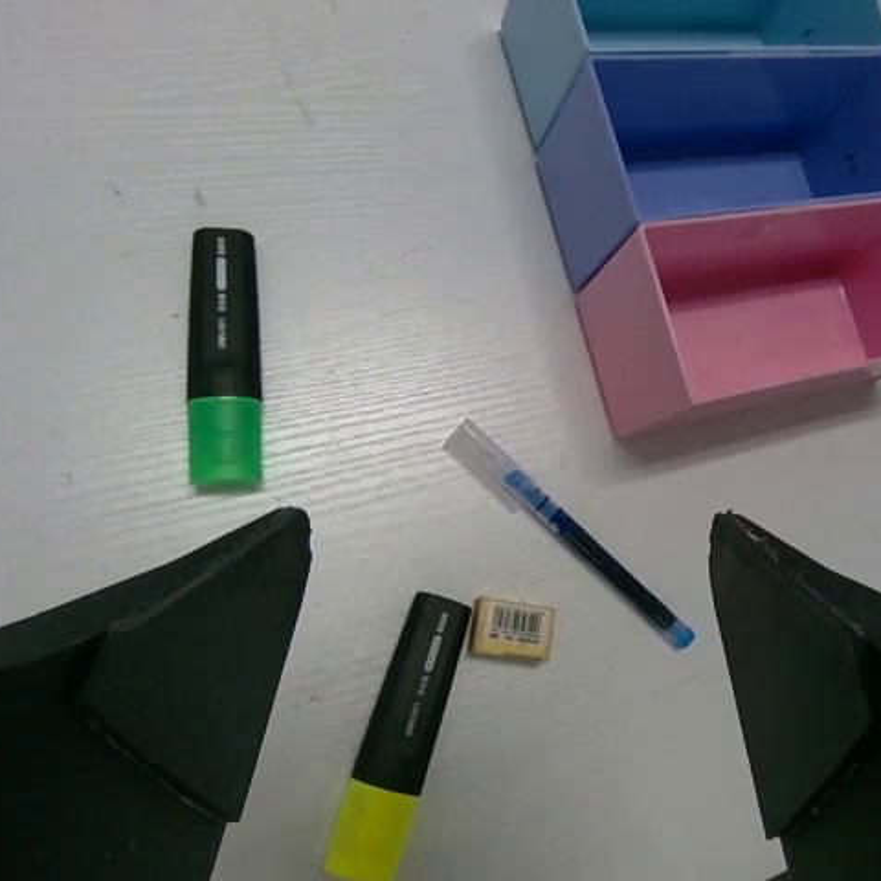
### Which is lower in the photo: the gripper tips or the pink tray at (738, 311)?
The gripper tips

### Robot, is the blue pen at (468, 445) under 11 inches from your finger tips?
Yes

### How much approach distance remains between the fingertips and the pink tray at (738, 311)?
8.2 inches

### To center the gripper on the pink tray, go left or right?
Right

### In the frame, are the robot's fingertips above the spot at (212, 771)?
Yes

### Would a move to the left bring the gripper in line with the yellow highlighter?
Yes

